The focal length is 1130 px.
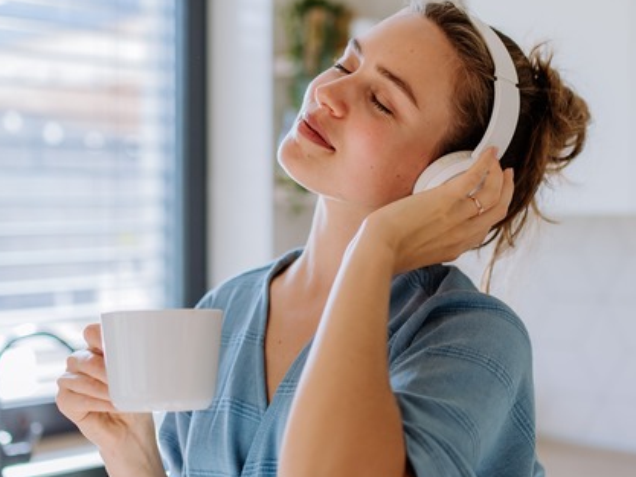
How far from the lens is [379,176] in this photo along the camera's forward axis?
3.66 ft

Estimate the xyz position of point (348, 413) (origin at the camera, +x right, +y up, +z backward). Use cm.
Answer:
(2, -13, -83)

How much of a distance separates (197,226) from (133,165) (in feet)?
0.84

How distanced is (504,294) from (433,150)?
28cm

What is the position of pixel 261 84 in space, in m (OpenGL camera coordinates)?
(-0.14, 0.40, -2.92)

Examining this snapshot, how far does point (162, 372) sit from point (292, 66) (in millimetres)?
1955

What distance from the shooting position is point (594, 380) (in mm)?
2608

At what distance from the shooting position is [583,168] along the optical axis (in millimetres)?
2206

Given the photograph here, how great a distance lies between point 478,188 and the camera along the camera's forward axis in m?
1.02

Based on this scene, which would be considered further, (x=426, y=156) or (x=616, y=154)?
(x=616, y=154)

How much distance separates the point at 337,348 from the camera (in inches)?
34.3

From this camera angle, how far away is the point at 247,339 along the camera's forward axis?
3.89 ft

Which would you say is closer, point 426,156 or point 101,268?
point 426,156

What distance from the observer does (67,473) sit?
2.33m

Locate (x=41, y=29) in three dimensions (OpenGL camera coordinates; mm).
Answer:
(-646, 489, -2663)

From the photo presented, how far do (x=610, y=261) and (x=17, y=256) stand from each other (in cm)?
137

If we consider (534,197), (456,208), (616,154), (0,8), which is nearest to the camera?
(456,208)

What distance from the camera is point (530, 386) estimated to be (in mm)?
1018

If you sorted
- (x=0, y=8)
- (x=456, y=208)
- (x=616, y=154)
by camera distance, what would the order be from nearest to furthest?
(x=456, y=208) → (x=616, y=154) → (x=0, y=8)

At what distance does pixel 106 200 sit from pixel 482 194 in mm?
1927

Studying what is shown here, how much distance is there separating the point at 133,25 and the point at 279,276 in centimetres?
177

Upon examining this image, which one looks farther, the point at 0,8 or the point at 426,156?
the point at 0,8

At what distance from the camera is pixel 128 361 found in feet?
3.24
